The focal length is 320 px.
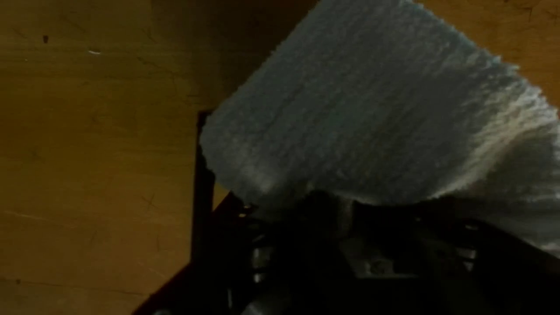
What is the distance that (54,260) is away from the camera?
0.31 metres

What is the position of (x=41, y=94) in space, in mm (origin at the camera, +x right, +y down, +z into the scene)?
(-206, -56, 276)

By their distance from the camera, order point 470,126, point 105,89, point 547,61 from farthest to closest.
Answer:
point 105,89 > point 547,61 > point 470,126

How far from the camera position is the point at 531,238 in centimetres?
11.3

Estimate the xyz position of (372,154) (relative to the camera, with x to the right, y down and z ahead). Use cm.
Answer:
(3.3, -0.2, 11.4)

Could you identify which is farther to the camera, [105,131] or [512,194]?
[105,131]

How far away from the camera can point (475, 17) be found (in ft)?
0.76

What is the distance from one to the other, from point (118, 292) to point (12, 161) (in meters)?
0.15

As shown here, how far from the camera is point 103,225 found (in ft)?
0.96

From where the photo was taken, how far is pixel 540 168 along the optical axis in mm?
107

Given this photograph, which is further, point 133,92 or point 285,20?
point 133,92

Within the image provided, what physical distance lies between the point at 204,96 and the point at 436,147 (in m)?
0.20

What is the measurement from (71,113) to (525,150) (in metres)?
0.31

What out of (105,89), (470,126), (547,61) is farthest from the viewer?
(105,89)

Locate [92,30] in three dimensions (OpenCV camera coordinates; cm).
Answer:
(-15.3, -10.5, 26.1)

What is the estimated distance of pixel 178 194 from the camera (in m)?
0.28

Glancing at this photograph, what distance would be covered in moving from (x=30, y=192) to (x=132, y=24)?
182 millimetres

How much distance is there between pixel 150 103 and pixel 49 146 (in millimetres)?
104

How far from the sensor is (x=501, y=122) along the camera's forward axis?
0.10 metres

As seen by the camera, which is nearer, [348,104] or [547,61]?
[348,104]

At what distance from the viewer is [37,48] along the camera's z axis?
268 mm

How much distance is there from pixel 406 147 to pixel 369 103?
2.0 centimetres

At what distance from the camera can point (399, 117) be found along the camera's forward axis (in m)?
0.11
